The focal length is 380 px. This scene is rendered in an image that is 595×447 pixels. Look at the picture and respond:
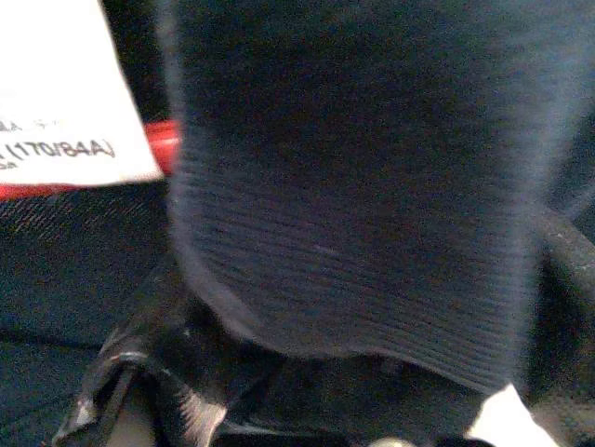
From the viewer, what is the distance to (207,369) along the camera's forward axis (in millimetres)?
63

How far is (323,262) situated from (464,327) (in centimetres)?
2.3

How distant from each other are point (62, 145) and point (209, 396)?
4.8 centimetres

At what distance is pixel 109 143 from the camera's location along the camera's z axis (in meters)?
0.062

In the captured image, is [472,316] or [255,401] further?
[255,401]

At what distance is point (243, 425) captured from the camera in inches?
3.17

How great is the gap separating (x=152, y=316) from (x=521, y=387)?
61 millimetres

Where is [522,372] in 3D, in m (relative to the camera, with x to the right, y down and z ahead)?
(0.037, 0.025, 0.061)

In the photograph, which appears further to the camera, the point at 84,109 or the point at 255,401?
the point at 255,401

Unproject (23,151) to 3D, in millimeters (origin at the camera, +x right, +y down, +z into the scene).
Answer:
(-45, -12, 62)

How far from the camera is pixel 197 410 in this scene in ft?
0.201

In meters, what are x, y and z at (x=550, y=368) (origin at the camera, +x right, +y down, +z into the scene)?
(0.040, 0.023, 0.059)

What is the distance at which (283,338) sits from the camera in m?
0.061

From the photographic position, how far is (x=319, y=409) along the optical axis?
7.4cm

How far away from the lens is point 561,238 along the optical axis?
0.061 meters

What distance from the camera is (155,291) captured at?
0.062 m

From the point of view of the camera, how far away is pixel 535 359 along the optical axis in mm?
62

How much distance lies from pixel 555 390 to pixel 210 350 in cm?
5.5

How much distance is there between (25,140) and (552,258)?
8.7cm

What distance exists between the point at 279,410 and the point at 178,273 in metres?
0.037
